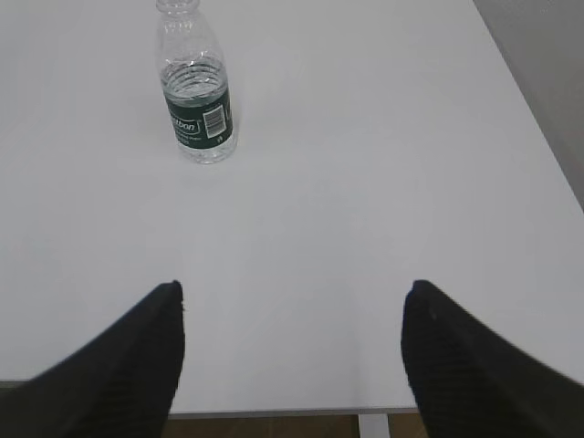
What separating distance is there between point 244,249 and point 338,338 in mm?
111

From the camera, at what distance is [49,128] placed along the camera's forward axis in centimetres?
48.5

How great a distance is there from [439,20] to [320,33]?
164 mm

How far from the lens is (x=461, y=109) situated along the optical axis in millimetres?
503

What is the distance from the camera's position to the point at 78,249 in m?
0.393

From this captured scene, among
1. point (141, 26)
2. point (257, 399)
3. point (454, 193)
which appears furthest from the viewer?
point (141, 26)

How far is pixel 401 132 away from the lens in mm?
481

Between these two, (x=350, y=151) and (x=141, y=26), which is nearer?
(x=350, y=151)

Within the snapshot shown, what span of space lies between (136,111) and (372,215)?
0.287 metres

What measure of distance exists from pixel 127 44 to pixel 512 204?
49.2cm

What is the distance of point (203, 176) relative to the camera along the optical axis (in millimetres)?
445

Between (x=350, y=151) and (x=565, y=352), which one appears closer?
(x=565, y=352)

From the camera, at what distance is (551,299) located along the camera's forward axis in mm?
362

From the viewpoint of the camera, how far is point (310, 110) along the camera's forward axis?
50.3 centimetres

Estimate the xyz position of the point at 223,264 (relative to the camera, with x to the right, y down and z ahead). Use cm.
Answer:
(-6.1, 5.3, 38.3)

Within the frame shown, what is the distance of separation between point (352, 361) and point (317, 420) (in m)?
0.047

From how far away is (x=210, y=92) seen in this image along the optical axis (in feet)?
1.278

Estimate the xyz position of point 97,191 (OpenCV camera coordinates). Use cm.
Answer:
(-18.9, -1.1, 43.3)

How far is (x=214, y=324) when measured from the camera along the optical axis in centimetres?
35.1

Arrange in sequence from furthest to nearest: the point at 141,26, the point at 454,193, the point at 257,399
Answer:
the point at 141,26 → the point at 454,193 → the point at 257,399

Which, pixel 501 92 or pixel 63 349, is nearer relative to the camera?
pixel 63 349

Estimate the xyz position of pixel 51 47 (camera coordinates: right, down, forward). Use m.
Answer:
(-0.308, -0.196, 0.573)

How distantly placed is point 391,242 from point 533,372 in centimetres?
32.3
